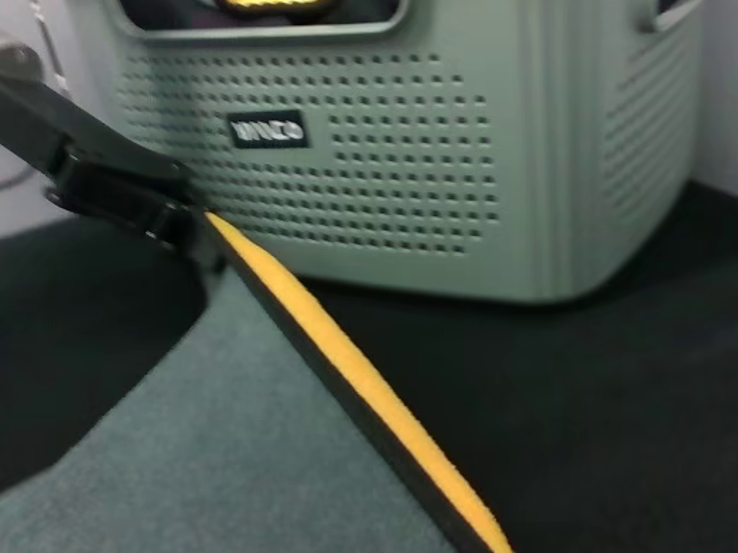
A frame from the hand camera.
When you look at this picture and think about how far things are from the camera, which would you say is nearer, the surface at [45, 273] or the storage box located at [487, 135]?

The storage box located at [487, 135].

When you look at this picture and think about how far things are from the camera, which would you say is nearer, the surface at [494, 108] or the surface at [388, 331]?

The surface at [494, 108].

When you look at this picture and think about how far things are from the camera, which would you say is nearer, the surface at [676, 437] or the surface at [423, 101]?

The surface at [676, 437].

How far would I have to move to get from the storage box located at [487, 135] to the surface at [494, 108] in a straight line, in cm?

Roughly 1.4 centimetres.

